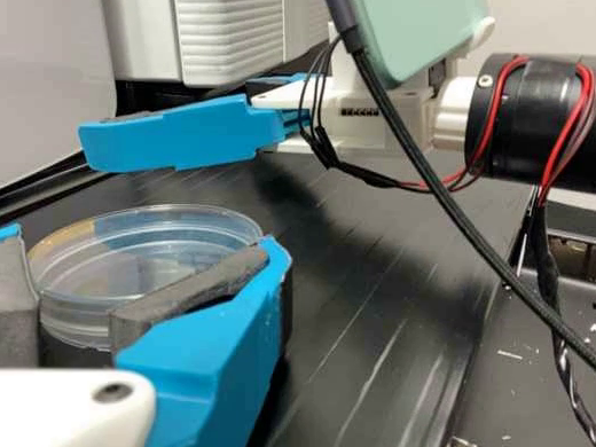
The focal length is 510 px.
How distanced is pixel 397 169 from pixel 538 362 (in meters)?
0.21

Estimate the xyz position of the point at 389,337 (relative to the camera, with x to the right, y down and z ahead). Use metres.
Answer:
(0.033, 0.041, 0.188)

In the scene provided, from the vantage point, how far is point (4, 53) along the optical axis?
11.81 inches

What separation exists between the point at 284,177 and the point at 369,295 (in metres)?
0.13

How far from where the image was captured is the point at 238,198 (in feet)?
0.97

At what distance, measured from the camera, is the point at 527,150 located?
19.4 cm

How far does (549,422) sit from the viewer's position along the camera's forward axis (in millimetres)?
357

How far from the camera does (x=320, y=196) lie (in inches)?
11.66

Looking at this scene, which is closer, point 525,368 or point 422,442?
point 422,442

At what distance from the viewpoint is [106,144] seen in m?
0.26

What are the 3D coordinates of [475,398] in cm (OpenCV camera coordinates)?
(12.6, 12.4, 37.7)

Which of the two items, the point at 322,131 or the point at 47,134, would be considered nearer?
the point at 322,131

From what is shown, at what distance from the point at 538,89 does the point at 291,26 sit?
32.1 cm

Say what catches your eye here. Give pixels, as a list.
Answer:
- round dish (143, 249)

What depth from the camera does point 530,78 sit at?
19.1cm

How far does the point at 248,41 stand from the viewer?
15.74 inches

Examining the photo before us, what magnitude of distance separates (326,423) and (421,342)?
51mm

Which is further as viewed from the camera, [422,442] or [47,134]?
[47,134]
